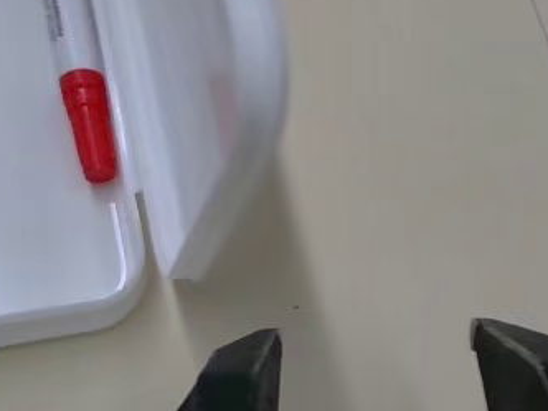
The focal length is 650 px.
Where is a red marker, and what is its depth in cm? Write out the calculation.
Pixel: (66, 2)
Edges: (49, 36), (94, 26)
Span in pixels = sqrt((94 - 49)^2 + (36 - 26)^2) = 46 px
Real span: about 1.4 cm
Depth = focal length * real span / span in pixels = 650 * 1.4 / 46 = 19.8 cm
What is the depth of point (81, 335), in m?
0.180
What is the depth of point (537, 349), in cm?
8.2
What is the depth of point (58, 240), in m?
0.183
